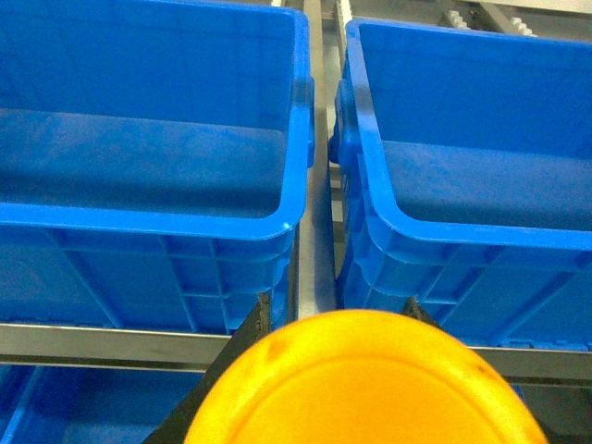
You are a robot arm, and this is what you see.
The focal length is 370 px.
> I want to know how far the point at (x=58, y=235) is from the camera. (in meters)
Its depth is about 0.215m.
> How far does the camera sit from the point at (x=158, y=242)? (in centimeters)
Roughly 21.6cm.
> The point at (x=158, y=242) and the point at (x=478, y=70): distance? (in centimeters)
It comes to 43.2cm.
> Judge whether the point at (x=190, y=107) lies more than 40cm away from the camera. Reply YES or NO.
YES.
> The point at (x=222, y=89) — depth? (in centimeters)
I'd say 47.7cm.
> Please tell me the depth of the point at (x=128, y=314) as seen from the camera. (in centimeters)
It's about 30.1cm away.
